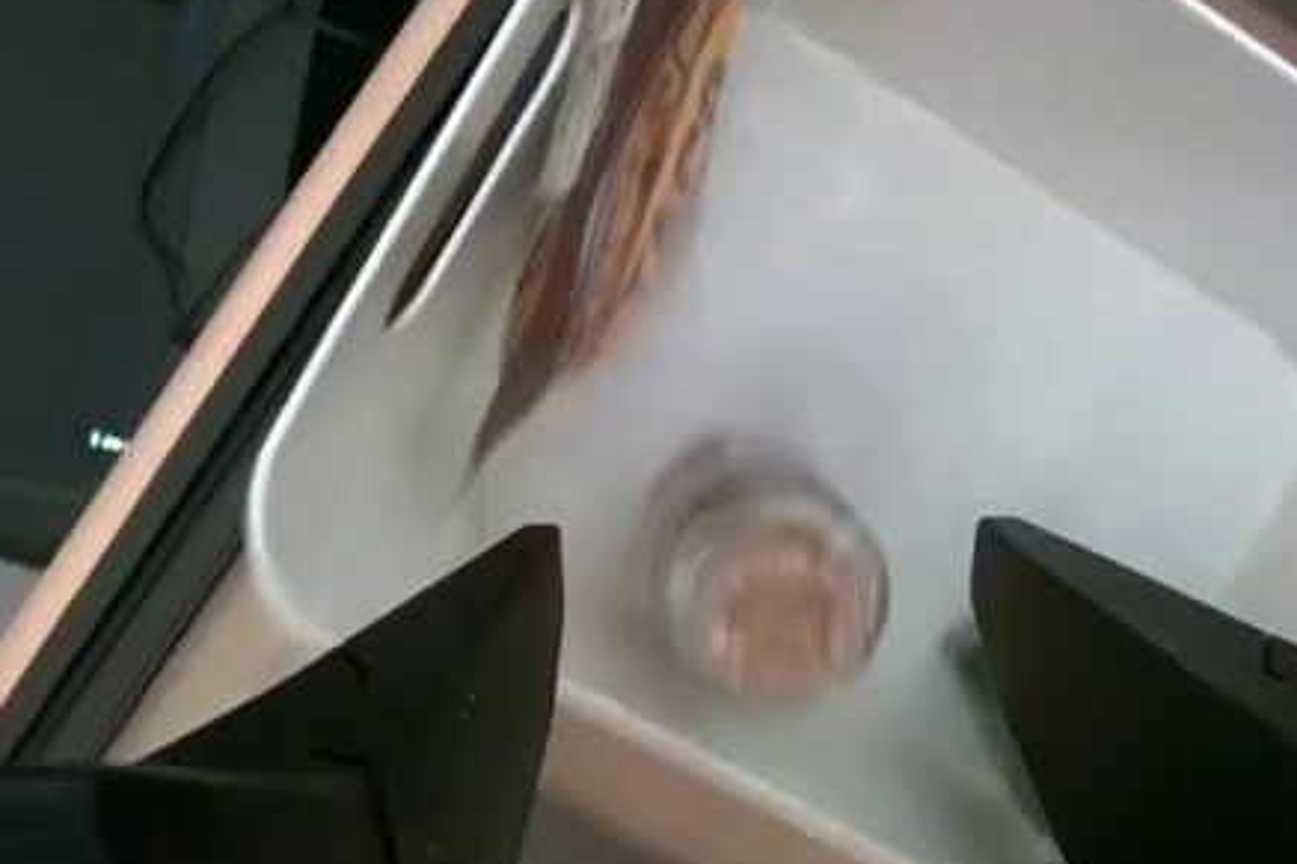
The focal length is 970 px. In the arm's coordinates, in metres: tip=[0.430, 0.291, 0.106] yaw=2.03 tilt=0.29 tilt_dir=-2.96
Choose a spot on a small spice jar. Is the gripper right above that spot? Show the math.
Small spice jar: pixel (761, 562)
Spot straight below the gripper: (715, 488)
Error right in the picture ≈ 0.007 m
Error up in the picture ≈ -0.011 m
Picture right, in the arm's axes = (cos(yaw), sin(yaw)) = (cos(2.03), sin(2.03)) = (-0.443, 0.896)
Picture up, in the arm's axes = (-sin(yaw), cos(yaw)) = (-0.896, -0.443)
Move = error right · picture right + error up · picture up = 0.007 · (-0.443, 0.896) + (-0.011) · (-0.896, -0.443) = (0.007, 0.011) m
Goal = tip + move = (0.430, 0.291) + (0.007, 0.011) = (0.437, 0.302) m
Length of the move = √(0.007² + 0.011²) = 0.013 m
Lined up (within 0.02 m)? 0.013 < 0.02, so yes
